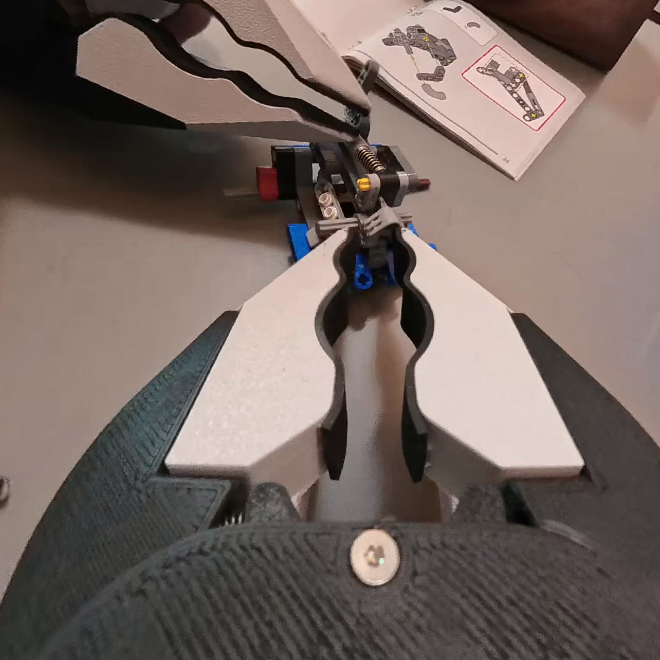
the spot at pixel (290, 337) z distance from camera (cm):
9
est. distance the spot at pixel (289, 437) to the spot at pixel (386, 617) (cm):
3
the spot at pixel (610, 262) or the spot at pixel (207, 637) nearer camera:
spot at pixel (207, 637)
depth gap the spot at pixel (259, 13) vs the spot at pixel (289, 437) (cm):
5
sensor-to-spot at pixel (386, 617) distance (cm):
5
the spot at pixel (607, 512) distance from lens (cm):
6
